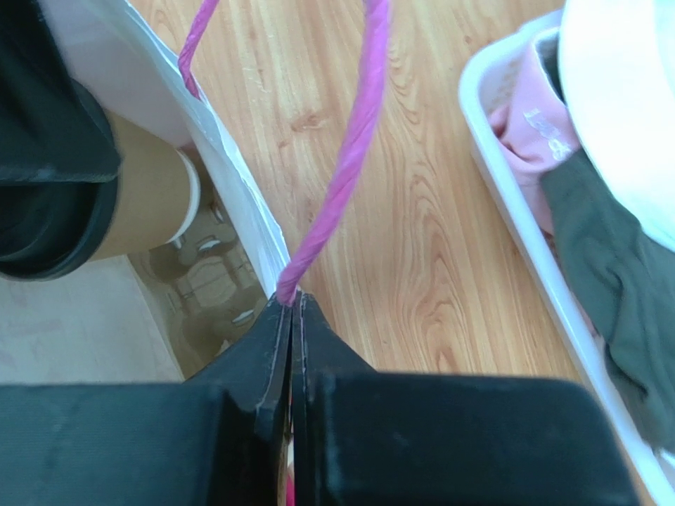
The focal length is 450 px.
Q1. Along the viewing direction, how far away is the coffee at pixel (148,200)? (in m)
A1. 0.203 m

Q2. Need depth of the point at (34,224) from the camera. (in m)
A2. 0.159 m

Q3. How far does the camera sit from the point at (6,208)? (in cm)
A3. 16.2 cm

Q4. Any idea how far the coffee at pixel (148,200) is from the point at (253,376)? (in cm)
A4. 15.0 cm

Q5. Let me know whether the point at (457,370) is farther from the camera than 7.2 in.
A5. yes

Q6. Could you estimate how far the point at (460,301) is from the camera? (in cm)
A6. 41.5 cm

